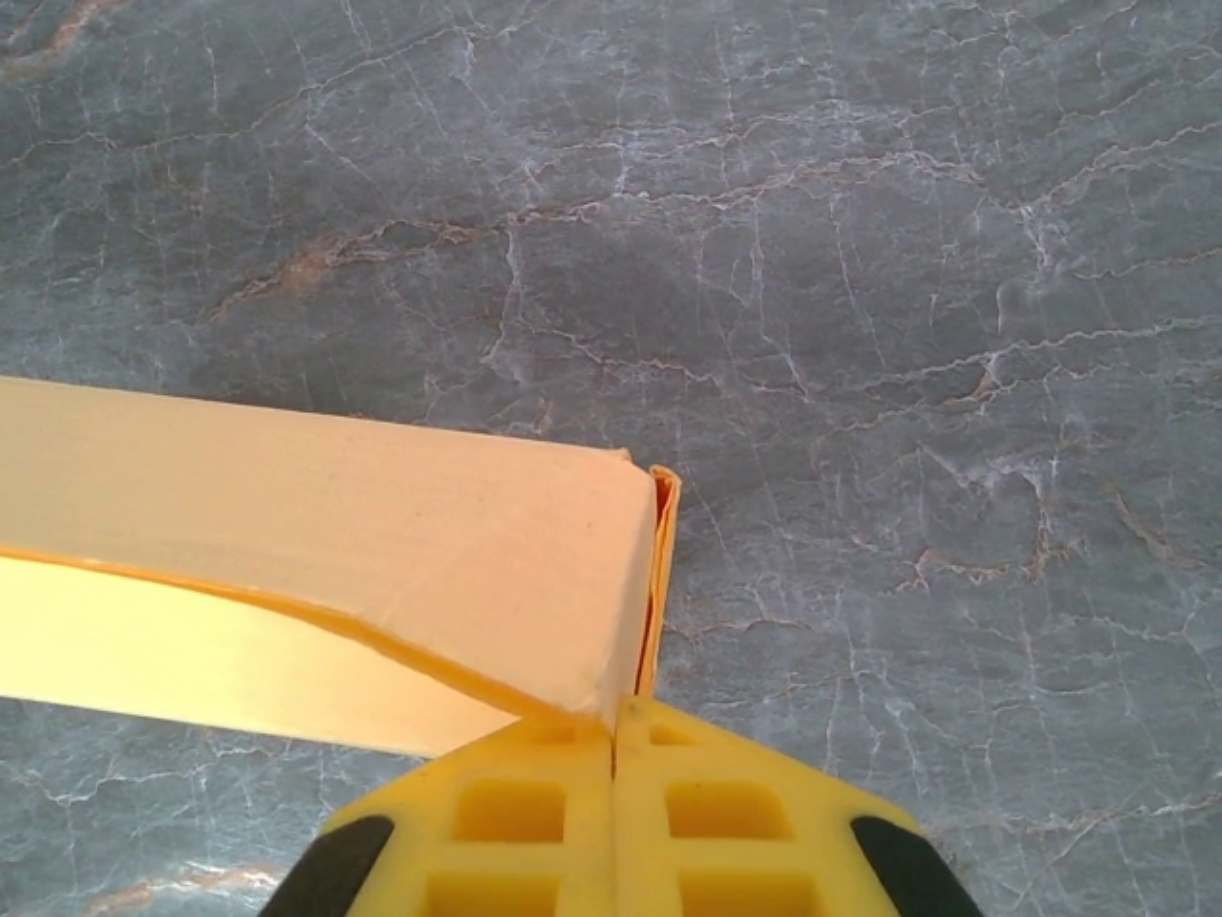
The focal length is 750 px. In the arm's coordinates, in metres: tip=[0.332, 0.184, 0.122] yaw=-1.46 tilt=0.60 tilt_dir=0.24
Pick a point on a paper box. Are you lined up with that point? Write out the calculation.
Paper box: at (447, 597)
Where the gripper would land if lowered vertically: (655, 640)
Offset right in the picture ≈ -0.020 m
Offset up in the picture ≈ 0.017 m
Picture right, in the arm's axes = (cos(yaw), sin(yaw)) = (cos(-1.46), sin(-1.46)) = (0.111, -0.994)
Picture up, in the arm's axes = (-sin(yaw), cos(yaw)) = (0.994, 0.111)
Move = offset right · picture right + offset up · picture up = -0.020 · (0.111, -0.994) + 0.017 · (0.994, 0.111) = (0.015, 0.022) m
New position = tip + move = (0.332, 0.184) + (0.015, 0.022) = (0.347, 0.206) m
Distance to move = √(0.015² + 0.022²) = 0.027 m
Lined up (within 0.02 m)? 0.027 ≥ 0.02, so no
